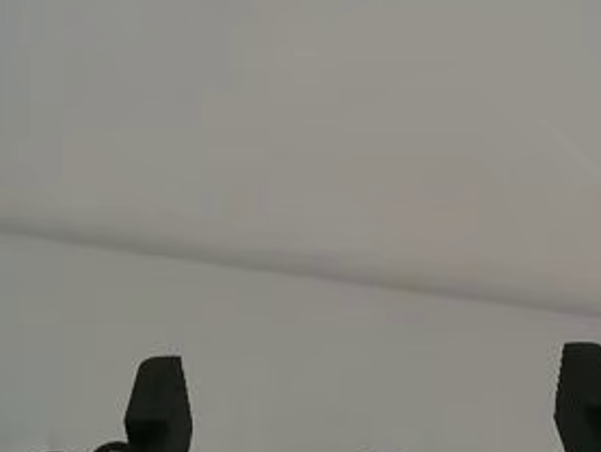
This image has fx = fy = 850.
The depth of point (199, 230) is 50 centimetres.
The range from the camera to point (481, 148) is 43 centimetres.
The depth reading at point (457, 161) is 44 centimetres.
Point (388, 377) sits 41 centimetres from the camera.
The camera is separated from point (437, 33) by 41 centimetres.
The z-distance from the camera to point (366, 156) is 45 centimetres.
